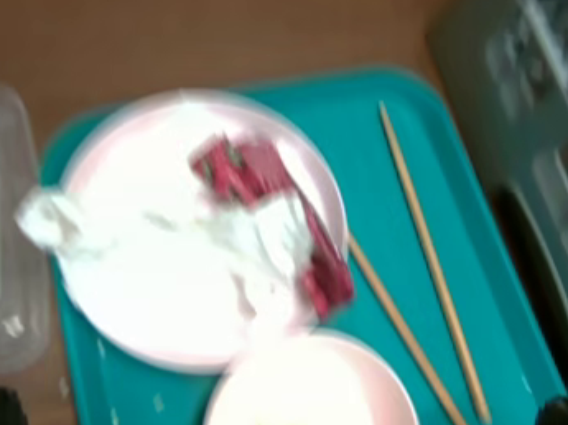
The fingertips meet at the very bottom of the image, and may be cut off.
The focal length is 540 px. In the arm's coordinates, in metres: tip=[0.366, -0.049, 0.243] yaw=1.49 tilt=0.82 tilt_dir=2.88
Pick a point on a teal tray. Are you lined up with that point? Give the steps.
Teal tray: at (140, 404)
Spot straight below the gripper: (206, 419)
Error right in the picture ≈ -0.037 m
Error up in the picture ≈ 0.008 m
Picture right, in the arm's axes = (cos(yaw), sin(yaw)) = (cos(1.49), sin(1.49)) = (0.081, 0.997)
Picture up, in the arm's axes = (-sin(yaw), cos(yaw)) = (-0.997, 0.081)
Move = error right * picture right + error up * picture up = -0.037 * (0.081, 0.997) + 0.008 * (-0.997, 0.081) = (-0.011, -0.036) m
Target = tip + move = (0.366, -0.049) + (-0.011, -0.036) = (0.355, -0.085) m
Distance to move = sqrt((-0.011)^2 + (-0.036)^2) = 0.038 m
Lined up (within 0.02 m)? 0.038 >= 0.02, so no
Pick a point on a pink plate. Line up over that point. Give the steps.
Pink plate: at (162, 307)
Spot straight below the gripper: (206, 419)
Error right in the picture ≈ -0.029 m
Error up in the picture ≈ 0.067 m
Picture right, in the arm's axes = (cos(yaw), sin(yaw)) = (cos(1.49), sin(1.49)) = (0.081, 0.997)
Picture up, in the arm's axes = (-sin(yaw), cos(yaw)) = (-0.997, 0.081)
Move = error right * picture right + error up * picture up = -0.029 * (0.081, 0.997) + 0.067 * (-0.997, 0.081) = (-0.069, -0.023) m
Target = tip + move = (0.366, -0.049) + (-0.069, -0.023) = (0.297, -0.072) m
Distance to move = sqrt((-0.069)^2 + (-0.023)^2) = 0.073 m
Lined up before the move (within 0.02 m)? 0.073 >= 0.02, so no
